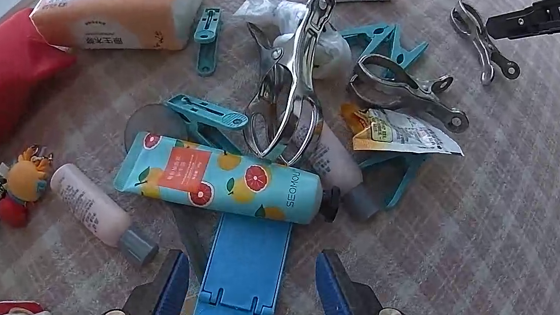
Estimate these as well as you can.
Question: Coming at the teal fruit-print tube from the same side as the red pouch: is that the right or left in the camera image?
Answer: left

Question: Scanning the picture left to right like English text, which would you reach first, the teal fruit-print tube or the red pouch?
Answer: the red pouch

